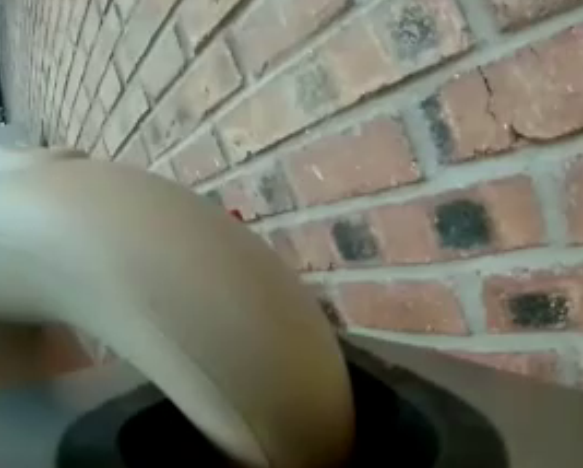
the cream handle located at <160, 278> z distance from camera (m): 0.061
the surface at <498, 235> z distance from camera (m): 0.178
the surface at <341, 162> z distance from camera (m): 0.230
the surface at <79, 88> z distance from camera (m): 0.555
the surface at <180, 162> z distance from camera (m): 0.385
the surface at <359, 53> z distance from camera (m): 0.183
